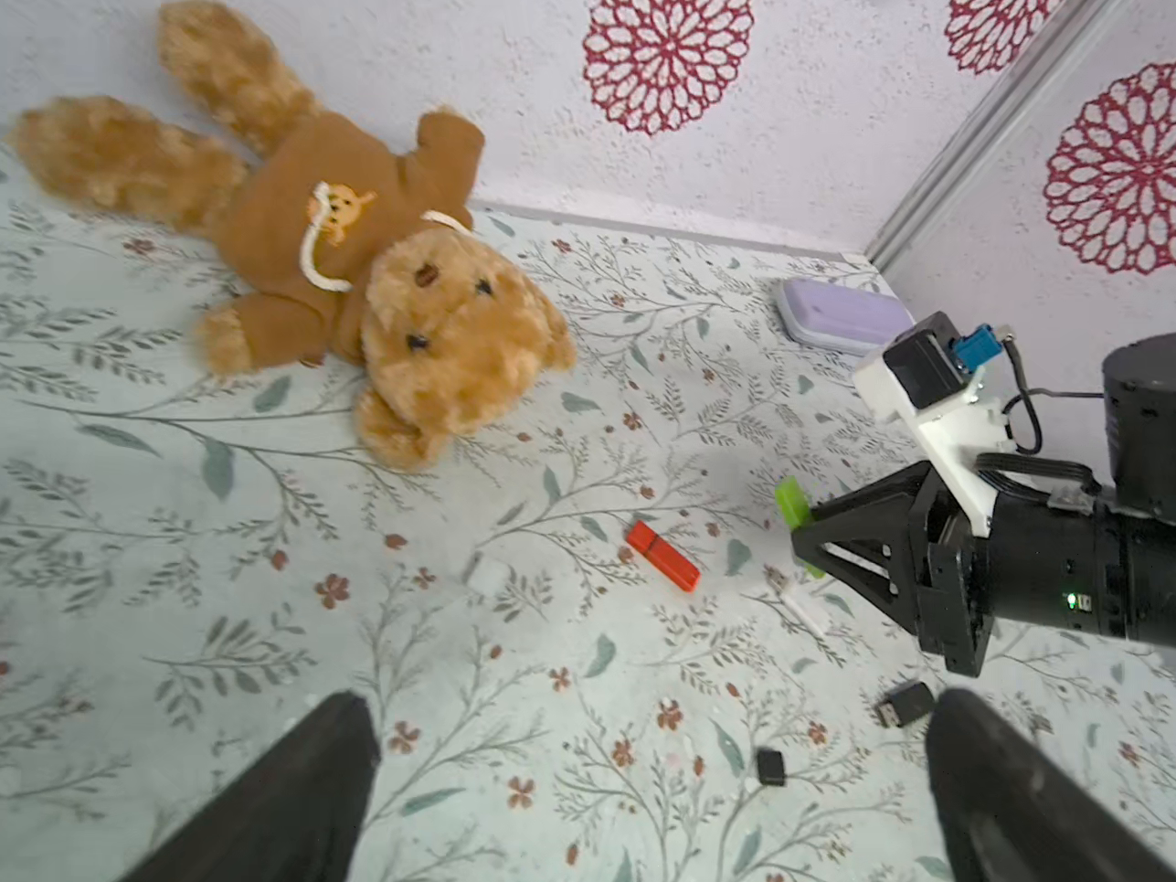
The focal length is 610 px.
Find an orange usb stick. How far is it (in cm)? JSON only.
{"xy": [645, 537], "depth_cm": 41.7}
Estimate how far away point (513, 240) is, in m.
0.558
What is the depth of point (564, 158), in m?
0.612
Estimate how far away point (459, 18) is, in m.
0.485
